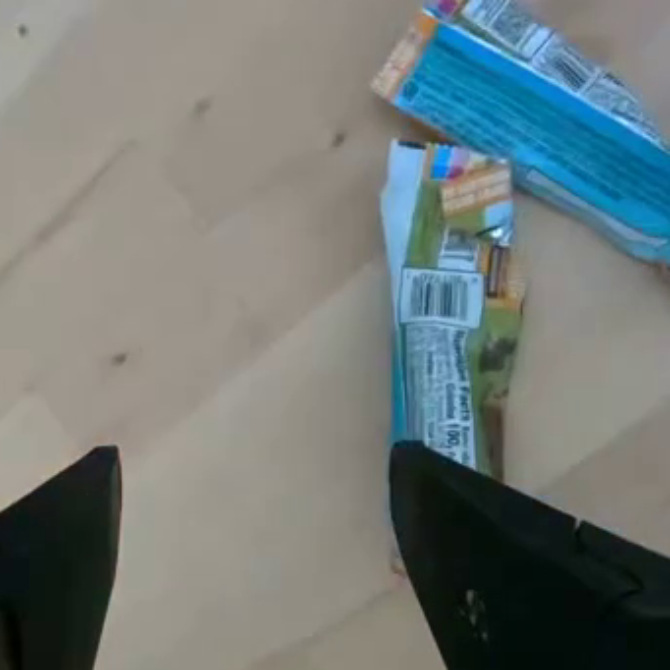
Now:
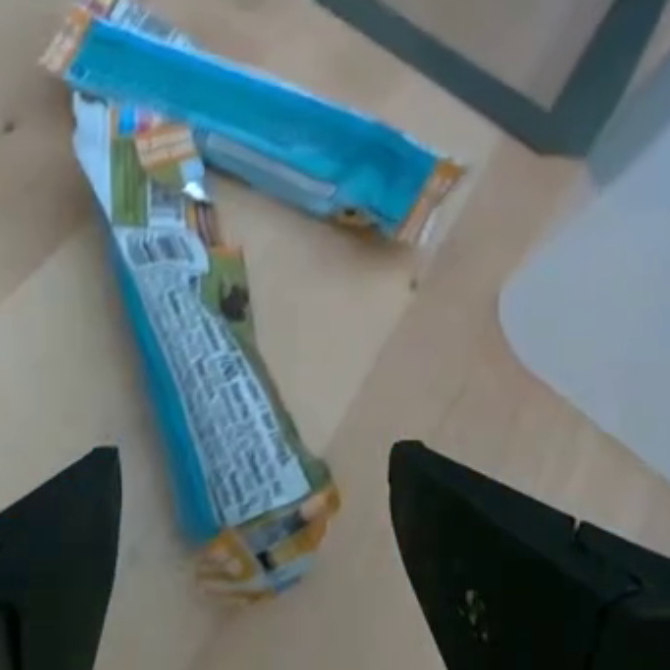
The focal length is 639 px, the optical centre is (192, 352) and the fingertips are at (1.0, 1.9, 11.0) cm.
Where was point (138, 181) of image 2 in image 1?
[437, 226]
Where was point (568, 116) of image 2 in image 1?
out of view
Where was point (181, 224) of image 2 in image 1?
[471, 268]
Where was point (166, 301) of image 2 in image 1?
[423, 359]
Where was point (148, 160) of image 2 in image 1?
[451, 207]
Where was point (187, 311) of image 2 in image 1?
[438, 374]
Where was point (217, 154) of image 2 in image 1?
[537, 188]
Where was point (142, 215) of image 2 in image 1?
[433, 259]
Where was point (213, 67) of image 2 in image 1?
[558, 91]
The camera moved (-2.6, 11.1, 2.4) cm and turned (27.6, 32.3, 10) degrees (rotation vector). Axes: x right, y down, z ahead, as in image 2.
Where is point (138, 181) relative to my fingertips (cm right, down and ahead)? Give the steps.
Match in image 1: (437, 226)
Lens distortion: small
Corrected for the turn = (437, 226) rotated by (-27.6, -32.3, -10) degrees = (63, 539)
Parallax in y = 539 − 181 = 358 px
Pixels from centre = 539 − 352 = 187 px
Depth = (focal length × move down − pixels from centre × move ahead) / parallax = (639 × 11.1 − 187 × 2.4) / 358 = (7092.9 − 448.8) / 358 = 6644.1 / 358 = 18.6 cm
Right of the camera = (x − centre x) × depth / focal length = (138 − 192) × 18.6 / 639 = -1.6 cm
Down from the camera = (y − centre y) × depth / focal length = (181 − 352) × 18.6 / 639 = -5.0 cm
From the fingertips = (right, down, depth) − fingertips = (-1.6, -5.0, 18.6) − (1.0, 1.9, 11.0) = (-2.6, -6.9, 7.6) cm
Between the fingers? no
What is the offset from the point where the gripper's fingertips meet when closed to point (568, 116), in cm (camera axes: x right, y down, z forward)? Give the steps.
Match in image 1: out of view, so can't triangulate
Depth by eye ≈ 28.2 cm
Right of the camera ≈ 16.9 cm
Down from the camera ≈ -10.6 cm
From the fingertips = (right, down, depth) − fingertips = (16.9, -10.6, 28.2) − (1.0, 1.9, 11.0) = (15.9, -12.5, 17.2) cm
Between the fingers? no
